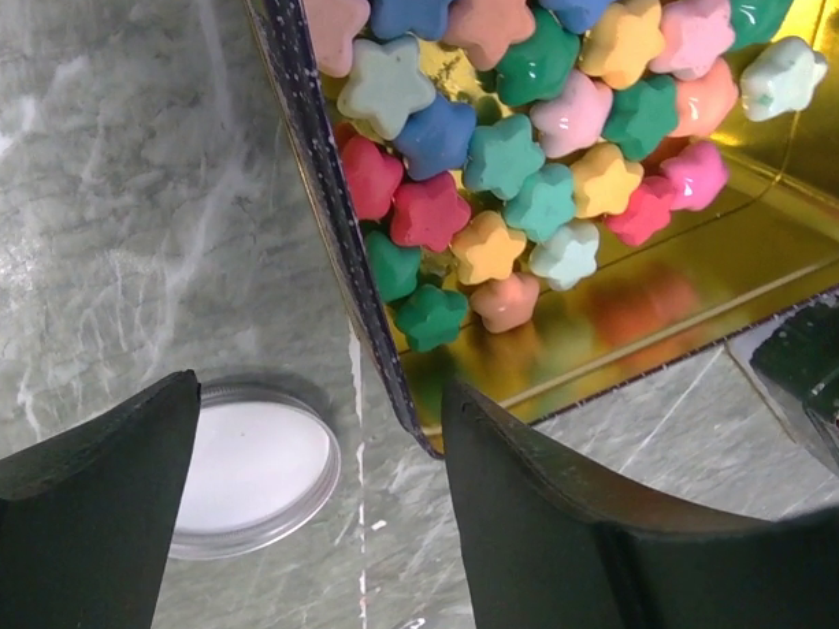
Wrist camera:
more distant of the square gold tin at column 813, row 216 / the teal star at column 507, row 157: square gold tin
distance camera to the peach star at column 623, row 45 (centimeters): 15.2
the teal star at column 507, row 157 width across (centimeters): 2.2
